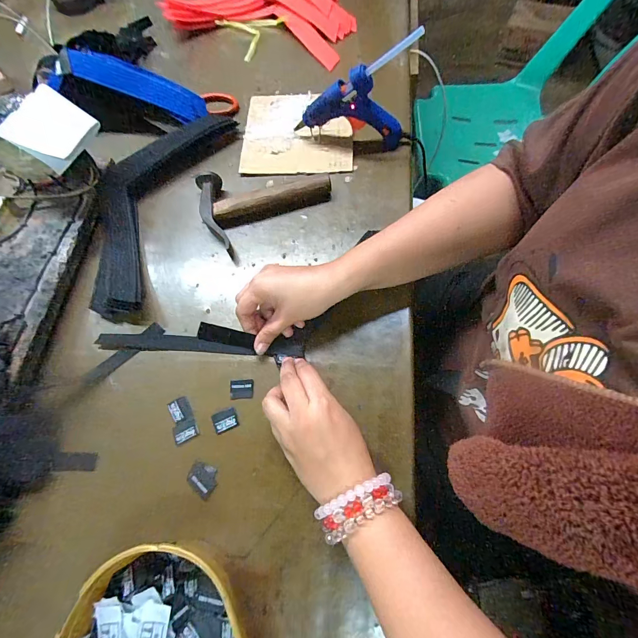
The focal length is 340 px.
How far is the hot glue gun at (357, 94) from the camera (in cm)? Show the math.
Endpoints: (421, 25), (393, 151)
Physical size ≈ 16.1 cm
Size in the image = √((421 - 393)² + (151 - 25)²) = 129 px
Distance from the camera = focal length · physical size / size in the image = 340 · 16.1 / 129 = 42.4 cm
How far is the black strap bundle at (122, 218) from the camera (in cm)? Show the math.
Endpoints: (211, 115), (104, 319)
Physical size ≈ 30.1 cm
Size in the image = √((211 - 104)² + (319 - 115)²) = 230 px
Distance from the camera = focal length · physical size / size in the image = 340 · 30.1 / 230 = 44.5 cm
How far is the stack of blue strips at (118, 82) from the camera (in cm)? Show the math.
Endpoints: (54, 67), (207, 108)
Physical size ≈ 22.9 cm
Size in the image = √((207 - 54)² + (108 - 67)²) = 158 px
Distance from the camera = focal length · physical size / size in the image = 340 · 22.9 / 158 = 49.3 cm
